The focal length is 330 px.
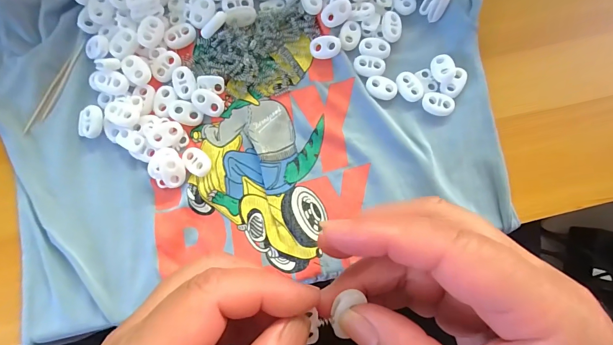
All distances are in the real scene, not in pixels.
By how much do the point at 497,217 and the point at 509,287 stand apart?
0.143 m

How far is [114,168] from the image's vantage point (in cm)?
22.1

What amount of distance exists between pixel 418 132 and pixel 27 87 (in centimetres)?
27.3

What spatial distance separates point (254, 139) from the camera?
222 mm

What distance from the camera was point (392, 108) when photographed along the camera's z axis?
229 mm

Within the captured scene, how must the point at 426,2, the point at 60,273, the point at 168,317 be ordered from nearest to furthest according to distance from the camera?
the point at 168,317 → the point at 60,273 → the point at 426,2

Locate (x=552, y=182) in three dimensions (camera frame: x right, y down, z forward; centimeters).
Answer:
(18.5, 0.7, 24.4)

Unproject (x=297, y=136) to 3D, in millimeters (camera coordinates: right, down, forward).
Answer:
(-6, -25, 226)

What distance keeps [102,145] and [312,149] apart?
14.2 cm

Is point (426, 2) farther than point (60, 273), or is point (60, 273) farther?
point (426, 2)

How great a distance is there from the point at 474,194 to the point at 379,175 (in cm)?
6.6

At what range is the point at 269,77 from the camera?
0.230 meters

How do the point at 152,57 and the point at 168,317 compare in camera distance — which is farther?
the point at 152,57

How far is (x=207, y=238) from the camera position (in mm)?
215

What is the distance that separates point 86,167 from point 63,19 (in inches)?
4.21

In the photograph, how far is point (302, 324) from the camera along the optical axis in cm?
12.4

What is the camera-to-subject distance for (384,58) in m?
0.232

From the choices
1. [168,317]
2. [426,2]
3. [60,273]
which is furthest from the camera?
[426,2]

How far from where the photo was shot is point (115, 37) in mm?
221

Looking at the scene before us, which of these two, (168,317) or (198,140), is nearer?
(168,317)

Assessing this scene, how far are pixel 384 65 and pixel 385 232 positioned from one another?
158 mm

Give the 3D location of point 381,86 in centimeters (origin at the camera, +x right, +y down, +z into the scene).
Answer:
(5.3, -6.0, 22.7)

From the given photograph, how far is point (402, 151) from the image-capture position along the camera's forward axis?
0.222 metres
